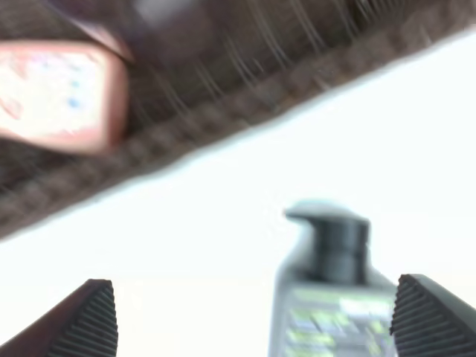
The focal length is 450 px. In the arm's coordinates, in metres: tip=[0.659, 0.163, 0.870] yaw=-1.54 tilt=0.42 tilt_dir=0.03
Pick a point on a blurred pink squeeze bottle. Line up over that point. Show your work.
Blurred pink squeeze bottle: at (56, 97)
Going straight down, the gripper lands at: (248, 242)
Error right in the picture ≈ -0.087 m
Error up in the picture ≈ 0.071 m
Picture right, in the arm's axes = (cos(yaw), sin(yaw)) = (cos(-1.54), sin(-1.54)) = (0.031, -1.000)
Picture up, in the arm's axes = (-sin(yaw), cos(yaw)) = (1.000, 0.031)
Move = error right × picture right + error up × picture up = -0.087 × (0.031, -1.000) + 0.071 × (1.000, 0.031) = (0.068, 0.089) m
New position = tip + move = (0.659, 0.163) + (0.068, 0.089) = (0.727, 0.252) m
Length of the move = √(0.068² + 0.089²) = 0.112 m
Lined up to begin with (within 0.02 m)? 0.112 ≥ 0.02, so no
